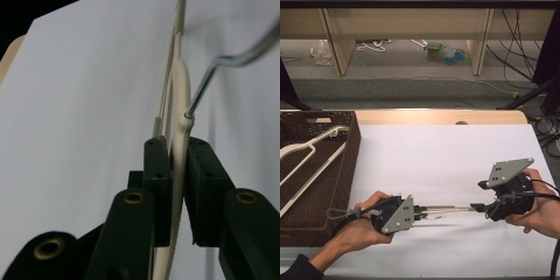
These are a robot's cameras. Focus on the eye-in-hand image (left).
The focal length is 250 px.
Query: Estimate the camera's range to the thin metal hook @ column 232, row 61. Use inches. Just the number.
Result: 9.3
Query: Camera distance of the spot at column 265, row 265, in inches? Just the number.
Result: 1.9
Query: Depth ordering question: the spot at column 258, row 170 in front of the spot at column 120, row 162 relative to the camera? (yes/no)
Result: yes
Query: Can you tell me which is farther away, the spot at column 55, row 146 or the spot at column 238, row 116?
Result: spot at column 55, row 146
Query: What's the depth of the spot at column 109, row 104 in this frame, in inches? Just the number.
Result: 11.8
